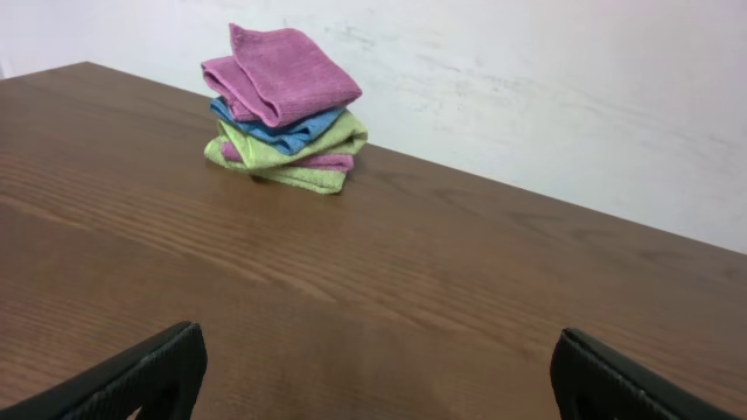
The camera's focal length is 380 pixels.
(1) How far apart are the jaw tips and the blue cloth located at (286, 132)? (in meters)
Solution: 0.359
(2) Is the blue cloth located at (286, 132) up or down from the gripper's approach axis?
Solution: down
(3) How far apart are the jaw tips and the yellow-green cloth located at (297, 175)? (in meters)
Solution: 0.374
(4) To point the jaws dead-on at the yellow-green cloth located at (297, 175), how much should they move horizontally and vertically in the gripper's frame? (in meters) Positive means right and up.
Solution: -0.095, -0.088
